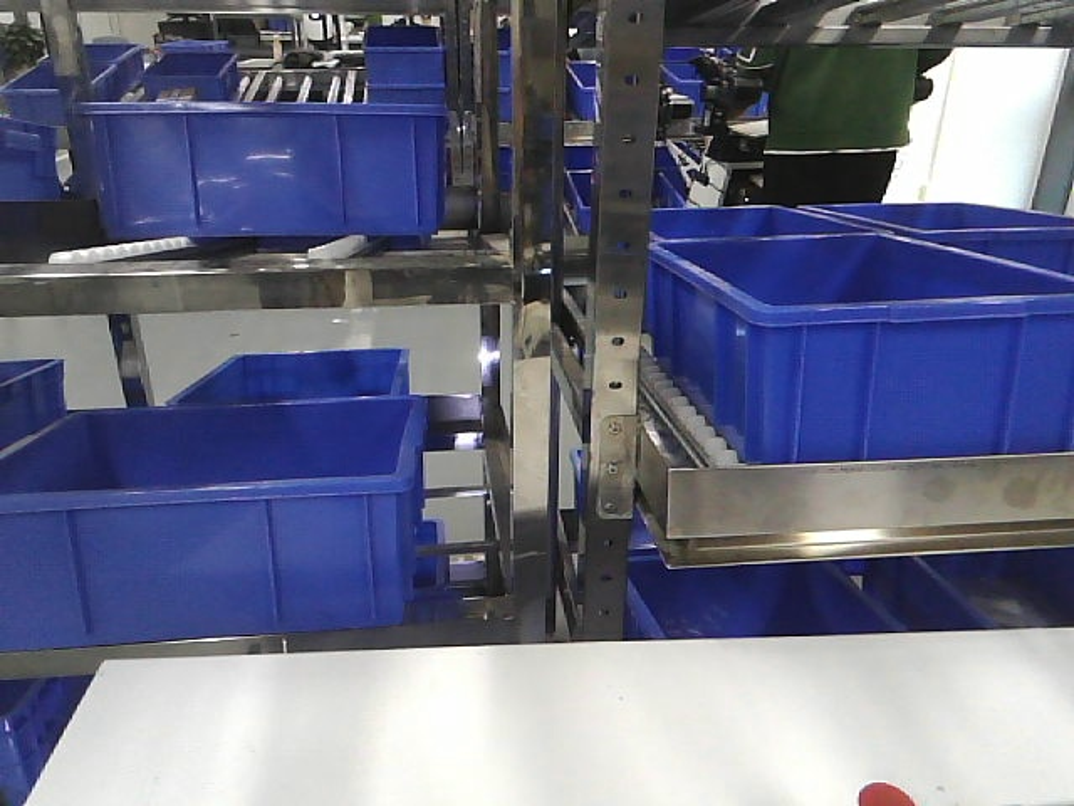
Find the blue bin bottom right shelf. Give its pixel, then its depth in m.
(933, 591), 1.326 m
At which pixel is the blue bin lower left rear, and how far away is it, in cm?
(299, 375), 156.5 cm
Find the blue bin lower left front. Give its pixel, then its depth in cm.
(148, 523), 84.5 cm
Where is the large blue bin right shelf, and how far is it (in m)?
(836, 343), 0.746 m
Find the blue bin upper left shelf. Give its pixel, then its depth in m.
(229, 172), 1.108 m
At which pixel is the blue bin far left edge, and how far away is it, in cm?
(32, 388), 139.5 cm
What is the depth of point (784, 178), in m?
2.736
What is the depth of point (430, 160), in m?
1.138
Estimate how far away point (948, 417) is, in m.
0.778
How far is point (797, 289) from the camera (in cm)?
118.4
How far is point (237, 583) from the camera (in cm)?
86.9
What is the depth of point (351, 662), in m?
0.778
